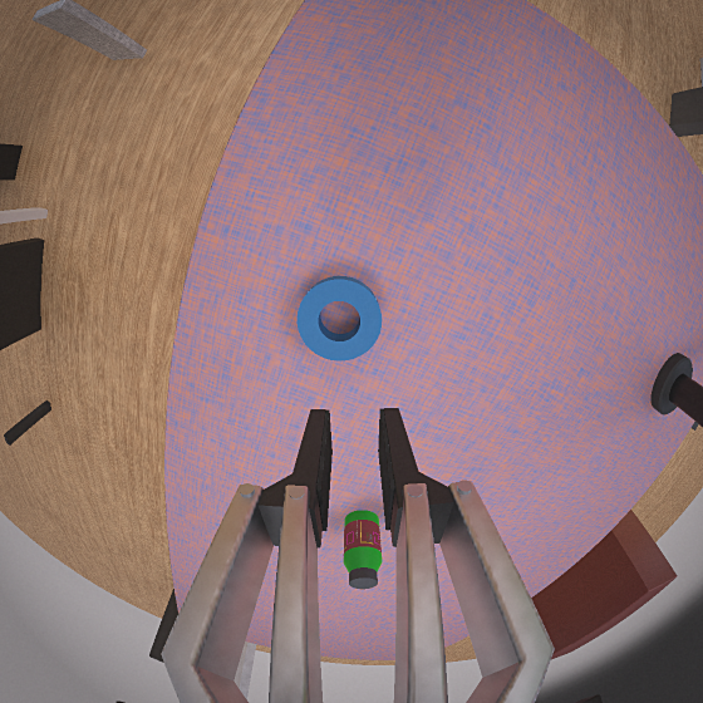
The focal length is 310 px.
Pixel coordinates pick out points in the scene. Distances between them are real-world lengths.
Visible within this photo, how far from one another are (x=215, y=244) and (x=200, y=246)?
14 mm

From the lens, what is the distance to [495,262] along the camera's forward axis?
0.767 ft

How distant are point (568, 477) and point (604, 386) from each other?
0.470 feet

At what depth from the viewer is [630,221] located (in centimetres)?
20.9

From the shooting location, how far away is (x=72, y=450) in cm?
130.1

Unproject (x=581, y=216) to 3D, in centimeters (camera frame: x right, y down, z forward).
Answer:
(21.2, -12.4, 21.3)

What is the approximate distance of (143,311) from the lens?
3.273 ft

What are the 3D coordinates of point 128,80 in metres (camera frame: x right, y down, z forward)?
(-0.856, -1.039, 0.644)

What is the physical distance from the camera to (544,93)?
0.171 meters

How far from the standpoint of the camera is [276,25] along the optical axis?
61.7cm

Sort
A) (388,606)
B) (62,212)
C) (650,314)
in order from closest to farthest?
(650,314) < (388,606) < (62,212)

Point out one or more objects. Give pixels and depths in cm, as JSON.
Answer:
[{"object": "bottle", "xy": [362, 549], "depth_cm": 28.5}]

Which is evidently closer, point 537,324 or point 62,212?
point 537,324

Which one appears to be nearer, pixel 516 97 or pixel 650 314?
pixel 516 97

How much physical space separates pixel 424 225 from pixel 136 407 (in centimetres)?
143.2

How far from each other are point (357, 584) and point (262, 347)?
26.1 centimetres

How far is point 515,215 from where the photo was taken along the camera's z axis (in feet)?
0.715

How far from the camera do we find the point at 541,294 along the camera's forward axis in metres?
0.242
